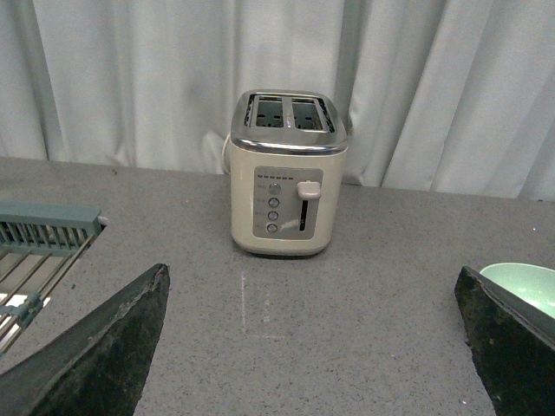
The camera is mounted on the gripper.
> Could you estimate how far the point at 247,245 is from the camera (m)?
Roughly 0.492m from the viewpoint.
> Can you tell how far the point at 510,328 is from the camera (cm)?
I'd estimate 7.7cm.
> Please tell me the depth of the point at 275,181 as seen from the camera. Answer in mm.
Close to 429mm.
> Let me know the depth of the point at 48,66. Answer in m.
Its depth is about 0.612m.
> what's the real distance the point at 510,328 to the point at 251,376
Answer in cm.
roughly 32.5cm
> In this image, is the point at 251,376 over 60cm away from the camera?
no
